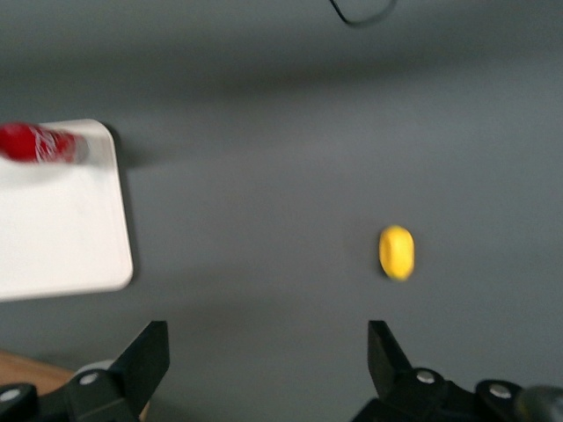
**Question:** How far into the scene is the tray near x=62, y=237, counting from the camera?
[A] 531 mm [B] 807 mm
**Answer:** A

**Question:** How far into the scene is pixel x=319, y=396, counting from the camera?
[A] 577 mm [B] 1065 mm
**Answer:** A

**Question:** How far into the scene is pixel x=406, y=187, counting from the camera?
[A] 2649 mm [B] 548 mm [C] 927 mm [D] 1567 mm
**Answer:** B

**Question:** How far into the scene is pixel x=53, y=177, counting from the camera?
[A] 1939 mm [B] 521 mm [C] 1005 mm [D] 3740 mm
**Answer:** B

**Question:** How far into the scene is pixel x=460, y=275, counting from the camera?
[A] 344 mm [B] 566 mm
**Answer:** B

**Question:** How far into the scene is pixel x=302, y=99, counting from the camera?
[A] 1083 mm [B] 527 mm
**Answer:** B

